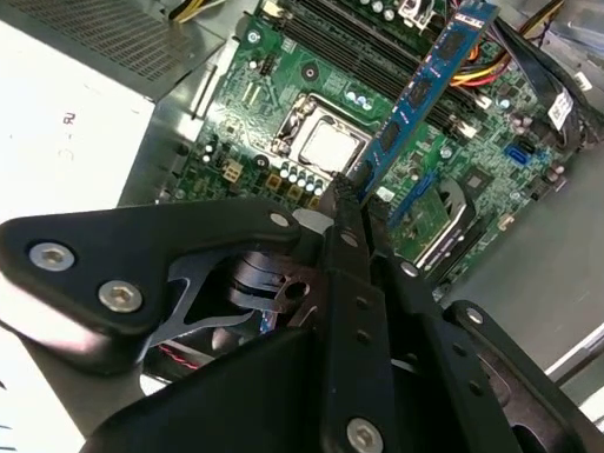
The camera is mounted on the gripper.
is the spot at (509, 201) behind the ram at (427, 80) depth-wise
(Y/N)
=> Y
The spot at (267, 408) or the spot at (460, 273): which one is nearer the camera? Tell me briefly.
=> It looks like the spot at (267, 408) is nearer.
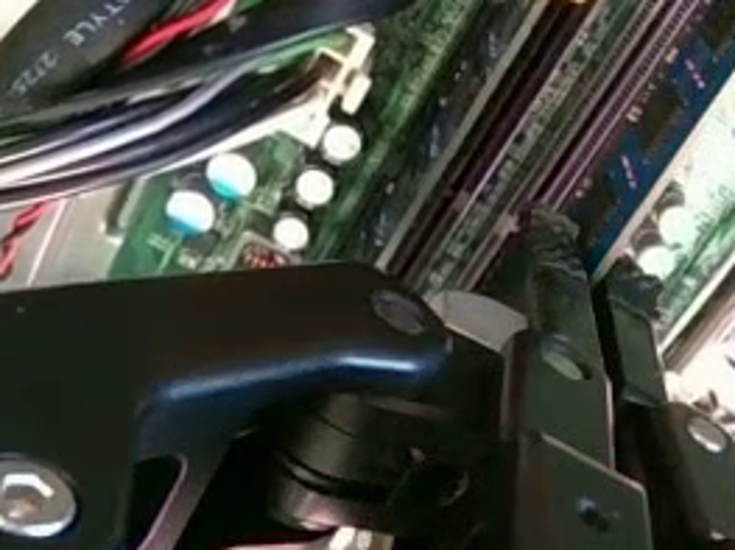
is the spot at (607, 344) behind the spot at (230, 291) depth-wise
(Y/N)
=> Y
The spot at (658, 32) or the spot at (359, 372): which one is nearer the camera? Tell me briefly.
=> It looks like the spot at (359, 372) is nearer.
